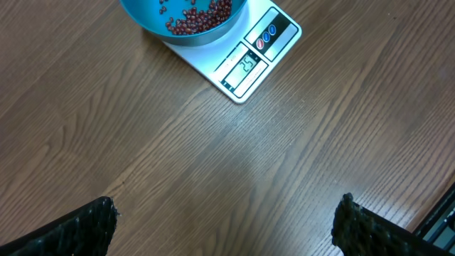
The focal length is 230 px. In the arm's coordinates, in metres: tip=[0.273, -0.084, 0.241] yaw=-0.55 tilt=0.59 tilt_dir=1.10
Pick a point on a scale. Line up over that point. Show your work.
Scale: pixel (242, 60)
Spot straight below the gripper: (236, 173)
Error right in the picture ≈ 0.007 m
Error up in the picture ≈ 0.165 m
Picture right, in the arm's axes = (cos(yaw), sin(yaw)) = (cos(-0.55), sin(-0.55)) = (0.853, -0.523)
Picture up, in the arm's axes = (-sin(yaw), cos(yaw)) = (0.523, 0.853)
Move = error right · picture right + error up · picture up = 0.007 · (0.853, -0.523) + 0.165 · (0.523, 0.853) = (0.092, 0.137) m
Target = tip + move = (0.273, -0.084) + (0.092, 0.137) = (0.365, 0.053) m
Distance to move = √(0.092² + 0.137²) = 0.165 m
Lined up to begin with (within 0.02 m)? 0.165 ≥ 0.02, so no
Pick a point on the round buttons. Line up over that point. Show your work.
Round buttons: pixel (268, 37)
Spot straight below the gripper: (236, 173)
Error right in the picture ≈ 0.047 m
Error up in the picture ≈ 0.201 m
Picture right, in the arm's axes = (cos(yaw), sin(yaw)) = (cos(-0.55), sin(-0.55)) = (0.853, -0.523)
Picture up, in the arm's axes = (-sin(yaw), cos(yaw)) = (0.523, 0.853)
Move = error right · picture right + error up · picture up = 0.047 · (0.853, -0.523) + 0.201 · (0.523, 0.853) = (0.145, 0.147) m
Target = tip + move = (0.273, -0.084) + (0.145, 0.147) = (0.418, 0.063) m
Distance to move = √(0.145² + 0.147²) = 0.206 m
Lined up to begin with (within 0.02 m)? 0.206 ≥ 0.02, so no
